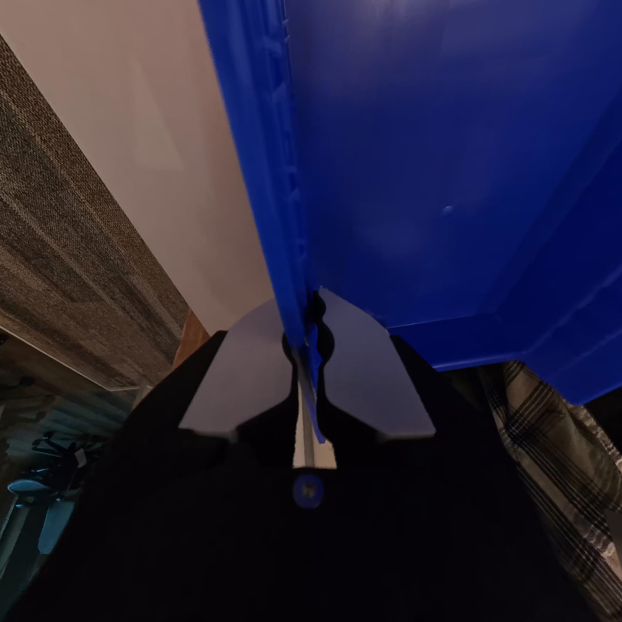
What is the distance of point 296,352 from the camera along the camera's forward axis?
105 millimetres

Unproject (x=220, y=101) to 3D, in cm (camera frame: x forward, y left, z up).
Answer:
(12.6, 4.3, 10.1)

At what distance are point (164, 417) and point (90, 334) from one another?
1844 mm

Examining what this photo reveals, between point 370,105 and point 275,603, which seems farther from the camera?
point 370,105

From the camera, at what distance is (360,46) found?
0.111 meters

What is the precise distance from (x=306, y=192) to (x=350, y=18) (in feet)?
0.232

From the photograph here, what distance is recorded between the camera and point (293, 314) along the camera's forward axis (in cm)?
9.3

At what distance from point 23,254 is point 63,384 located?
132.1cm

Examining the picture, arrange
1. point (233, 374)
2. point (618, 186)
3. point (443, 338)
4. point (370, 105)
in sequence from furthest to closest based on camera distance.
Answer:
point (443, 338), point (618, 186), point (370, 105), point (233, 374)

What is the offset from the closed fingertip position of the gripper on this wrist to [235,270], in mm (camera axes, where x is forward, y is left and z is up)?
(64, 59, 23)

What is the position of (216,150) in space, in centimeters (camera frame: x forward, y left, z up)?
(14.2, 5.1, 8.7)

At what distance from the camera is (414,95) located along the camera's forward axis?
126 millimetres

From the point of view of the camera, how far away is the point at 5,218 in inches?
36.61

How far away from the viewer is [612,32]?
0.116m

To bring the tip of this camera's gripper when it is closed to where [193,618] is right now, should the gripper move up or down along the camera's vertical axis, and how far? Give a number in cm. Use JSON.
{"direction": "down", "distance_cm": 5.2}

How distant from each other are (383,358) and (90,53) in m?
0.172

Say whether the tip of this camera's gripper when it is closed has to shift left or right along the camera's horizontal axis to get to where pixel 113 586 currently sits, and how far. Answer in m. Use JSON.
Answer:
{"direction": "left", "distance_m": 0.028}

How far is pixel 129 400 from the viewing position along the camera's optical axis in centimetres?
214.9

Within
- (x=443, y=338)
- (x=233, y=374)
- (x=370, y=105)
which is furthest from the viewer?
(x=443, y=338)

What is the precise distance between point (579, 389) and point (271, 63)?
10.93 inches

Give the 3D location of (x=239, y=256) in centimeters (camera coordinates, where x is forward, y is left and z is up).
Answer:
(19.7, 5.4, 4.1)

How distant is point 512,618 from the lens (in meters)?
0.037

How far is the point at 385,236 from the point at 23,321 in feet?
6.349

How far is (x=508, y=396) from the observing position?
0.476 meters

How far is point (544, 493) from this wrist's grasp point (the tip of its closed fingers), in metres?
0.530

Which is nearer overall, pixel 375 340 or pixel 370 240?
pixel 375 340

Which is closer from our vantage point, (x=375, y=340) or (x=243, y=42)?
(x=243, y=42)
